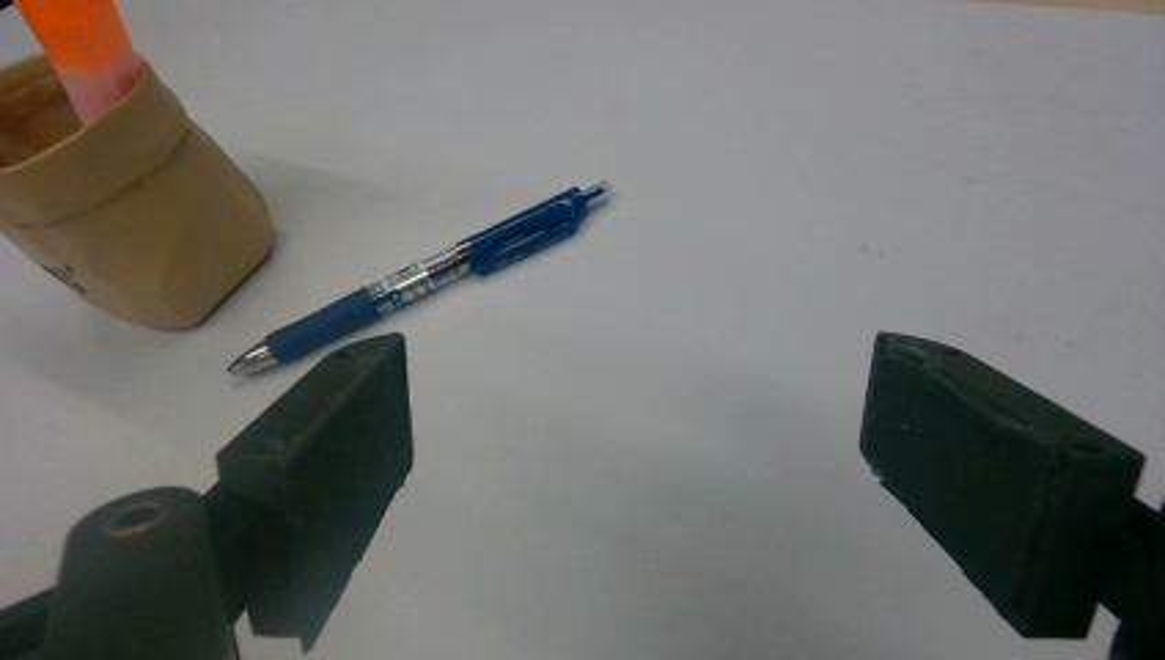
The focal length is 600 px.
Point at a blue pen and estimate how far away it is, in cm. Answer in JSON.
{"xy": [419, 279], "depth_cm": 21.1}
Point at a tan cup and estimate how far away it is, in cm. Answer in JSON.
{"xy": [119, 207], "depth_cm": 18.5}
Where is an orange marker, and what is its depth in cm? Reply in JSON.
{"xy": [86, 42], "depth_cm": 16.6}
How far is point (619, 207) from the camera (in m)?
0.228
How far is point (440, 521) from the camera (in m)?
0.167
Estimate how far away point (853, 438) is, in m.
0.163
